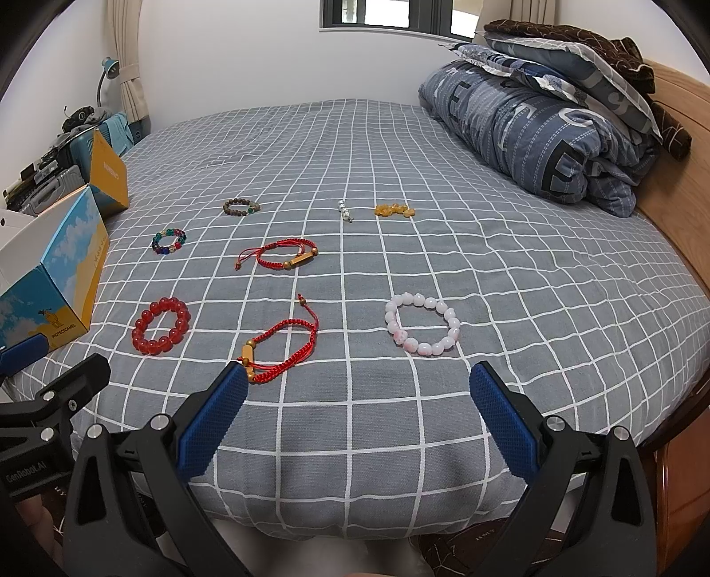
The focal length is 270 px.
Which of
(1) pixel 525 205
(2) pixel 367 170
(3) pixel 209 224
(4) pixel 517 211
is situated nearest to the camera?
(3) pixel 209 224

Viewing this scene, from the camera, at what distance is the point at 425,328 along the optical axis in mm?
239

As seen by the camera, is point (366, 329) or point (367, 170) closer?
point (366, 329)

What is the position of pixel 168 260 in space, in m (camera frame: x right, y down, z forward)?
(-0.254, -0.037, 0.291)

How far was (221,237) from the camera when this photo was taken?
327 mm

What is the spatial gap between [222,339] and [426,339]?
179mm

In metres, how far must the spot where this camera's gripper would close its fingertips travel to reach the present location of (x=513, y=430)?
0.077

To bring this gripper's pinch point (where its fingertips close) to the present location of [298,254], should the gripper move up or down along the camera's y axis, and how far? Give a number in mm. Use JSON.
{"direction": "up", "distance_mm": 76}

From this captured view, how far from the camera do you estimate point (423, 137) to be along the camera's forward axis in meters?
0.800

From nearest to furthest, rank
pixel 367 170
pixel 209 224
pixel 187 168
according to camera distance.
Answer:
pixel 209 224 → pixel 367 170 → pixel 187 168

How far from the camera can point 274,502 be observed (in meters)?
0.128

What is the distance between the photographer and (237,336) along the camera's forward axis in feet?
0.722

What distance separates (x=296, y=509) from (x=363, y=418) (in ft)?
0.264

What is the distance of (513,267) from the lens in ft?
0.976

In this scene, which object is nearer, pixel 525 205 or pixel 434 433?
pixel 434 433

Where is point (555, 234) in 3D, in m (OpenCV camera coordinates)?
(0.308, -0.088, 0.351)

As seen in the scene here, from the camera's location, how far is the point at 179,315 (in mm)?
227

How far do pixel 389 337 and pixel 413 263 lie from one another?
0.106m

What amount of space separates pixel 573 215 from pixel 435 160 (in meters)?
0.369

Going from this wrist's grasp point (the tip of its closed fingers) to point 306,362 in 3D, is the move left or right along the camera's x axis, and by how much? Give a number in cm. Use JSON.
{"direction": "left", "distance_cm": 4.5}

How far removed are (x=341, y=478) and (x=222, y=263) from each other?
25.9 centimetres

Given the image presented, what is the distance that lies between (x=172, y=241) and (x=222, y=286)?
0.519 ft

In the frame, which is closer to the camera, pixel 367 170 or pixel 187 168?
pixel 367 170

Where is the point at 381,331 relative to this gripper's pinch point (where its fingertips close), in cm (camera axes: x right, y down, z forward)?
(1.6, 0.0, 10.6)

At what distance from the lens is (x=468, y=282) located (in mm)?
282

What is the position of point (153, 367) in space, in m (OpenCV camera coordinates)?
(-0.186, 0.070, 0.183)

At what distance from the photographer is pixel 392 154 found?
0.640 meters
